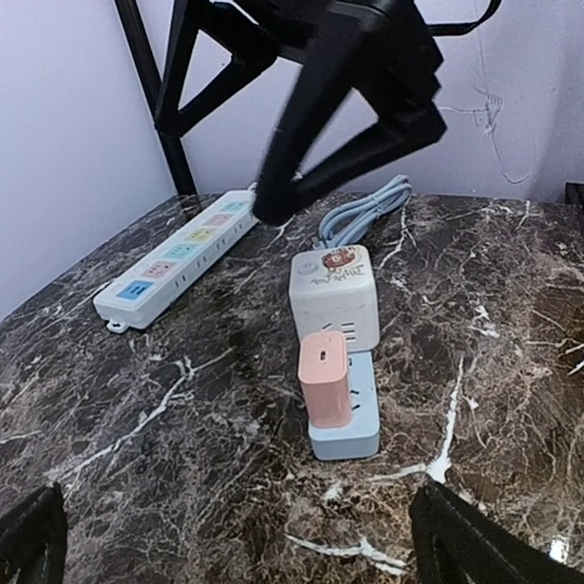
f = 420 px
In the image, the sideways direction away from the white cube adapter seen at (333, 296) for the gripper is left.
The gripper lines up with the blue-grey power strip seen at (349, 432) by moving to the right.
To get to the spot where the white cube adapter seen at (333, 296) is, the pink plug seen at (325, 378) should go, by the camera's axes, 1.4 cm right, 4.4 cm up and 4.1 cm forward.
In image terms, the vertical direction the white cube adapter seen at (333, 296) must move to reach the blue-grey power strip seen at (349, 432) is down.
